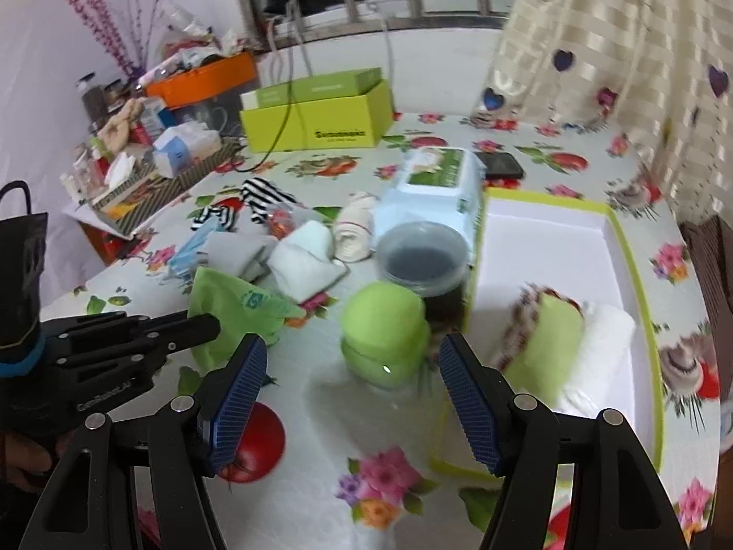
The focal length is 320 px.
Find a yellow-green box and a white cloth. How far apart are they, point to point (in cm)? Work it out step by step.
Yellow-green box: at (358, 121), depth ~ 50.9 cm
White cloth: at (352, 225), depth ~ 29.2 cm
Gap in the image plane ~ 19.7 cm
Depth gap = 50.9 - 29.2 = 21.7 cm
Distance = sqrt(gap in the image plane**2 + depth gap**2) = sqrt(19.7**2 + 21.7**2) = 29.3 cm
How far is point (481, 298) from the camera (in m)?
0.254
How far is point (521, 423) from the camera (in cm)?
6.5
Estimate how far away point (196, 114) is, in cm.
67.8
